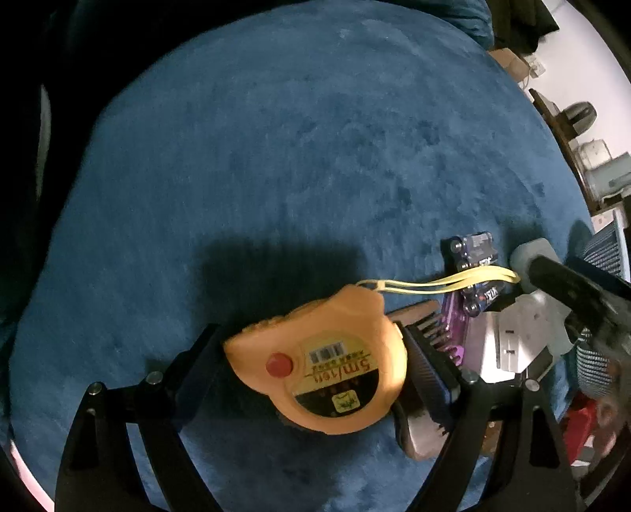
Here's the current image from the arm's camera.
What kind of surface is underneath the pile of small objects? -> A soft blue fabric surface
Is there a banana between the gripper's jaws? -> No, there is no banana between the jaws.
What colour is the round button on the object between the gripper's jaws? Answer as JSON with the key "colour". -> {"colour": "red"}
Please tell me the depth of the brush at pixel [420, 435] as seen from the camera. In inches, please. Roughly is fine. -> 3 inches
What's the range from the camera to the blue cloth at pixel [276, 158]? In inches, please. Roughly is fine. -> 4 inches
